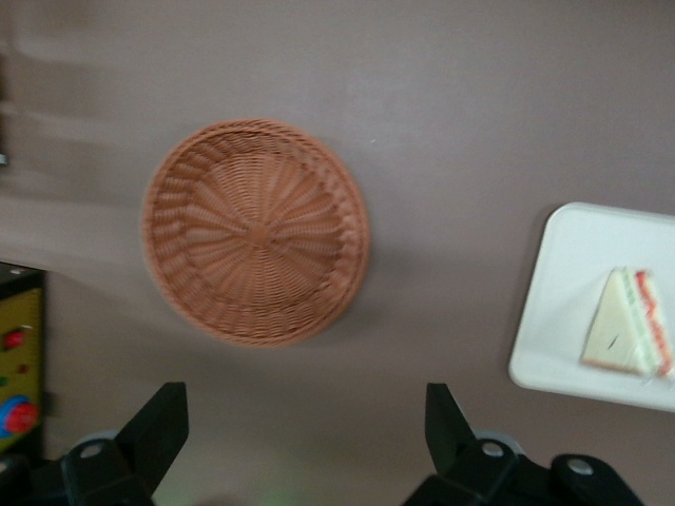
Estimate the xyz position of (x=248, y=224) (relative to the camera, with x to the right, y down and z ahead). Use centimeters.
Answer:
(-12.6, -4.7, 55.8)

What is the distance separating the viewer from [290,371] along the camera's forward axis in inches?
24.21

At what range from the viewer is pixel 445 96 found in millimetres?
517

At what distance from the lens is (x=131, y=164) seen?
0.563 m

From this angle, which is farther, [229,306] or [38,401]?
[38,401]

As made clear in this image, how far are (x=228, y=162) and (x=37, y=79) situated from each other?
0.282 meters

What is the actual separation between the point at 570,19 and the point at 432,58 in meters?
0.166

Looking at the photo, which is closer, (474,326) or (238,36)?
(238,36)

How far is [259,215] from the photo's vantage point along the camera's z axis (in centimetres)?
55.4

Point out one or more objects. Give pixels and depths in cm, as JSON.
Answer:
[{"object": "reddish-brown wicker basket", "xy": [256, 231], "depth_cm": 55.9}, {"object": "cream-white tray", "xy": [563, 285], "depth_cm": 55.8}, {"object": "sandwich", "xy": [631, 337], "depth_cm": 56.5}]

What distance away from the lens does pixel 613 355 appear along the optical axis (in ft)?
1.885

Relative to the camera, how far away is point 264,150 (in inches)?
20.74

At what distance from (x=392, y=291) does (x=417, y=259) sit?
0.056 meters

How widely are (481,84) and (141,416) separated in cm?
52.7

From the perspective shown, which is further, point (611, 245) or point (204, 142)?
point (611, 245)

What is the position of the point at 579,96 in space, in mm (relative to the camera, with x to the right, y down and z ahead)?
(298, -202, 507)

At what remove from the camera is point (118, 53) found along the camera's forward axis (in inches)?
20.93

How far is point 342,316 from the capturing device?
59.0 centimetres
